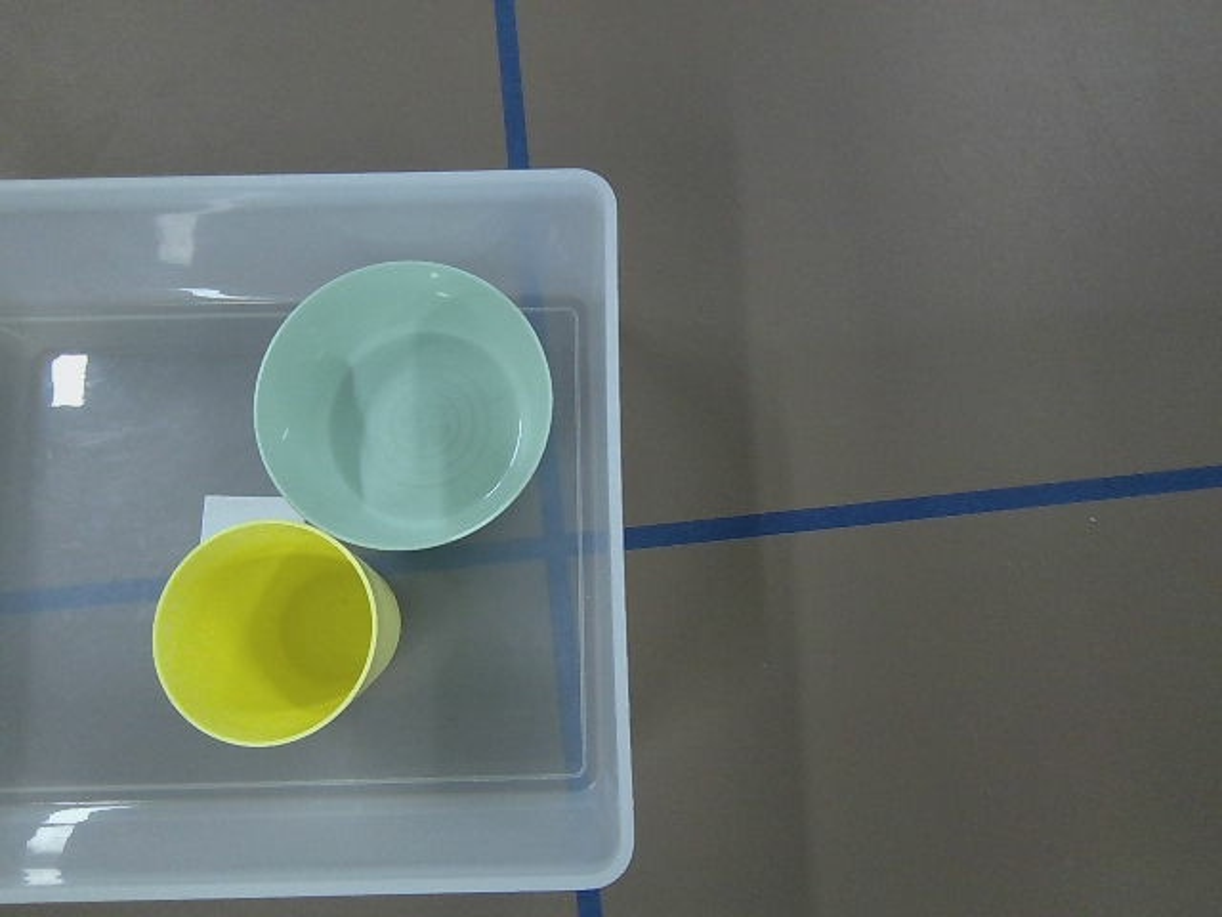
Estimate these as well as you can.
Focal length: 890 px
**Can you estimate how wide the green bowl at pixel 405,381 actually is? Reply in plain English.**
From the image, the width of the green bowl at pixel 405,381 is estimated at 12 cm.

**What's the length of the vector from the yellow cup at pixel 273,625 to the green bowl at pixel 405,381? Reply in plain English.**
From the yellow cup at pixel 273,625 to the green bowl at pixel 405,381 it is 12 cm.

